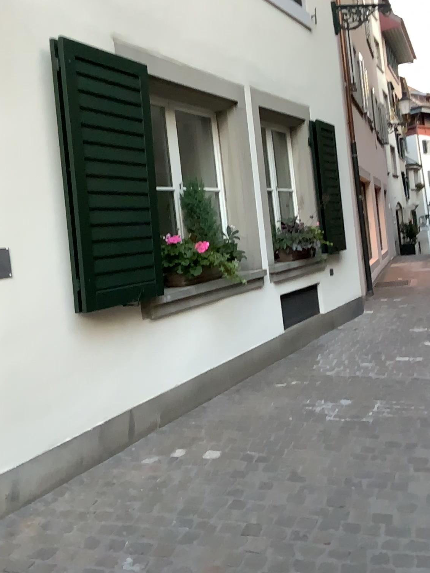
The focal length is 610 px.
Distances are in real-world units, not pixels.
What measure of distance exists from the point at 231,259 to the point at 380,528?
2.68 metres

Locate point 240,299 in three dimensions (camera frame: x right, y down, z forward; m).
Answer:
(0.21, 0.10, 4.99)

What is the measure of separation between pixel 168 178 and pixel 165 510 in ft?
8.81

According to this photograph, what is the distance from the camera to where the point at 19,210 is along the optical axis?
3088mm

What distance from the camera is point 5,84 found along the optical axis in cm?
303

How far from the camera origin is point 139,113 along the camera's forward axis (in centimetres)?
374

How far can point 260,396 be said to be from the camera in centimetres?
450

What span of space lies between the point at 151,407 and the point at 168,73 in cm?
238

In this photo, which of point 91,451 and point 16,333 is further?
point 91,451

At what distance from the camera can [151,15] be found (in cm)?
418

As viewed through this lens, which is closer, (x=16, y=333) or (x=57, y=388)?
(x=16, y=333)

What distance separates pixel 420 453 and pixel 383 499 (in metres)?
0.57

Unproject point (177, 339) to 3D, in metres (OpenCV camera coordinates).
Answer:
(-0.27, 0.37, 4.34)

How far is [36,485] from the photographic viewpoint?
312cm

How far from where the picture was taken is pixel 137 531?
2.68 m

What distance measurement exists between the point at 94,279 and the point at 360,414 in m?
1.88

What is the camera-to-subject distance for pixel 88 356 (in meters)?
3.53

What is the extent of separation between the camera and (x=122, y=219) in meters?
3.64

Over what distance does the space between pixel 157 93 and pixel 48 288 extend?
2.05 m

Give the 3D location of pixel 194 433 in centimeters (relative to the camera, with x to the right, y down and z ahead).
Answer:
(-13, 91, 381)
